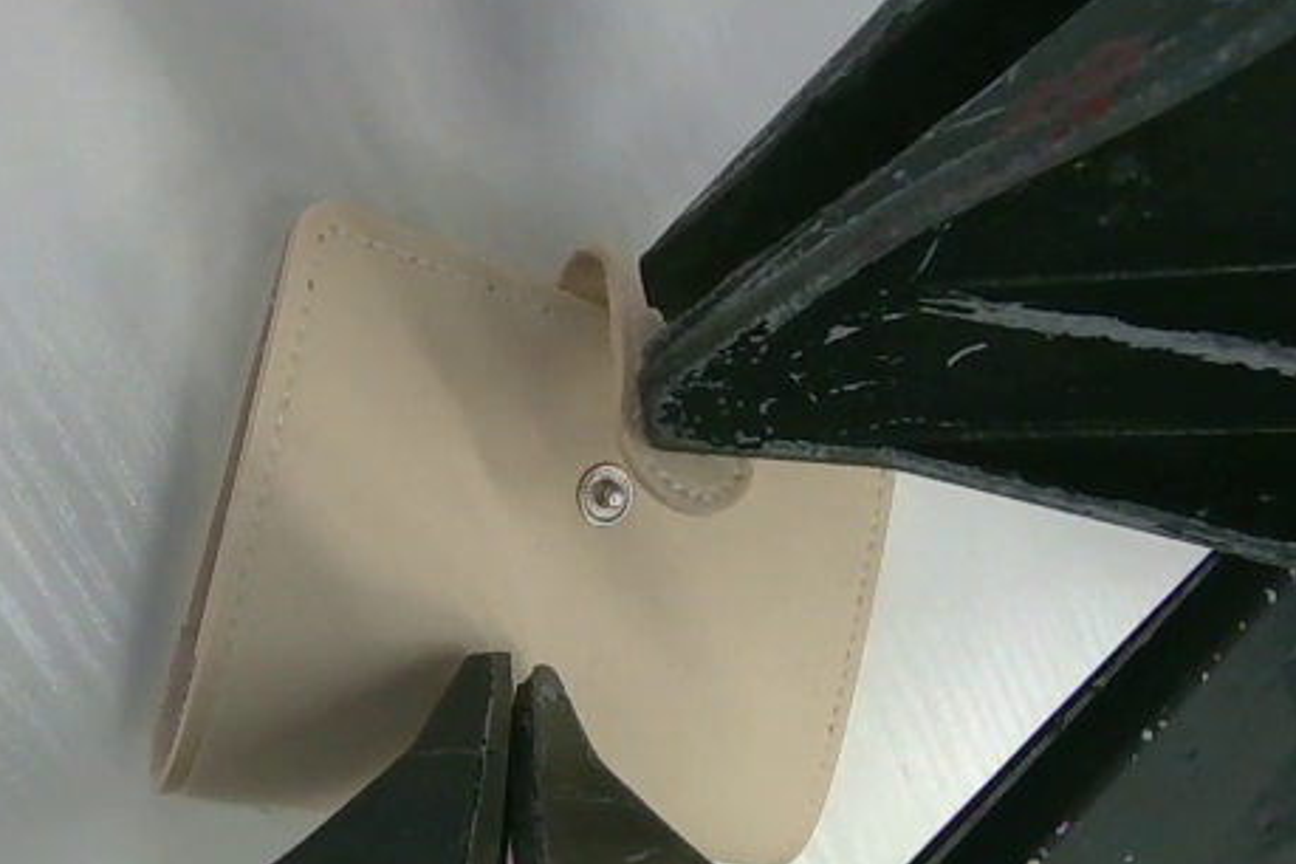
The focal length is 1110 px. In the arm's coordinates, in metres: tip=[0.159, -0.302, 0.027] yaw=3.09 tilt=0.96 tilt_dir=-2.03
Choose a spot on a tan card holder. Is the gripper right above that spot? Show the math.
Tan card holder: at (413, 520)
Spot straight below the gripper: (456, 680)
Offset right in the picture ≈ -0.014 m
Offset up in the picture ≈ 0.024 m
Picture right, in the arm's axes = (cos(yaw), sin(yaw)) = (cos(3.09), sin(3.09)) = (-0.999, 0.052)
Picture up, in the arm's axes = (-sin(yaw), cos(yaw)) = (-0.052, -0.999)
Move = offset right × picture right + offset up × picture up = -0.014 × (-0.999, 0.052) + 0.024 × (-0.052, -0.999) = (0.013, -0.025) m
Target = tip + move = (0.159, -0.302) + (0.013, -0.025) = (0.172, -0.327) m
Distance to move = √(0.013² + (-0.025)²) = 0.028 m
Lined up (within 0.02 m)? 0.028 ≥ 0.02, so no
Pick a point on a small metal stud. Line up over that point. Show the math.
Small metal stud: at (608, 492)
Spot straight below the gripper: (456, 680)
Offset right in the picture ≈ 0.015 m
Offset up in the picture ≈ 0.028 m
Picture right, in the arm's axes = (cos(yaw), sin(yaw)) = (cos(3.09), sin(3.09)) = (-0.999, 0.052)
Picture up, in the arm's axes = (-sin(yaw), cos(yaw)) = (-0.052, -0.999)
Move = offset right × picture right + offset up × picture up = 0.015 × (-0.999, 0.052) + 0.028 × (-0.052, -0.999) = (-0.016, -0.027) m
Target = tip + move = (0.159, -0.302) + (-0.016, -0.027) = (0.143, -0.329) m
Distance to move = √((-0.016)² + (-0.027)²) = 0.031 m
Lined up before the move (within 0.02 m)? 0.031 ≥ 0.02, so no
